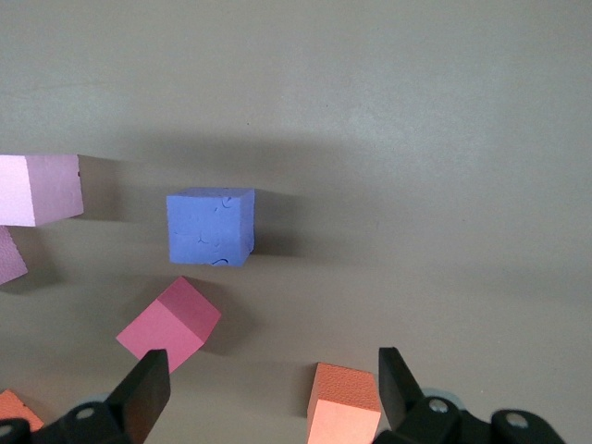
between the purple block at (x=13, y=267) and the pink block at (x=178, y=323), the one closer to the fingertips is the pink block.
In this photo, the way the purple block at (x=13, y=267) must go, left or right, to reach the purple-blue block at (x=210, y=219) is right.
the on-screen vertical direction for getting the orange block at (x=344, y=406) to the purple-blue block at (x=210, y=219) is up
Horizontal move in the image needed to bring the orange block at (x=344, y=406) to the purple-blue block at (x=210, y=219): left.
